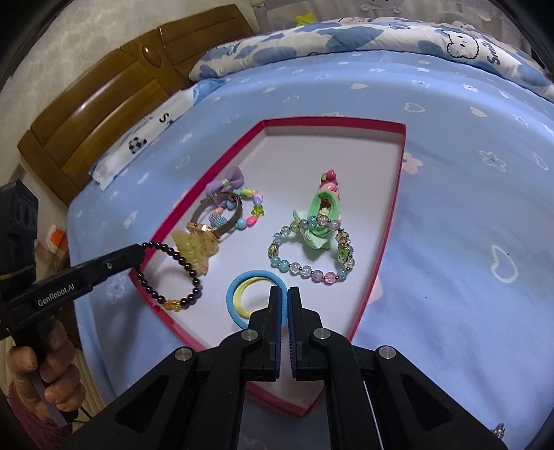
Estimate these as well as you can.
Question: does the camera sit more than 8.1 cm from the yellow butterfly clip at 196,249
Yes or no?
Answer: yes

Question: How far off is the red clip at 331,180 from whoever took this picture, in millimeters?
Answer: 193 mm

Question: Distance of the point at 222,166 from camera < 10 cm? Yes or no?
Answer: no

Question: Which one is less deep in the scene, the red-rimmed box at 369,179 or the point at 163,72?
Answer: the red-rimmed box at 369,179

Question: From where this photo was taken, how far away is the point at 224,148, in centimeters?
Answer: 33.6 cm

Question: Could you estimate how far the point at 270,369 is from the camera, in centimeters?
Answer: 6.4 cm

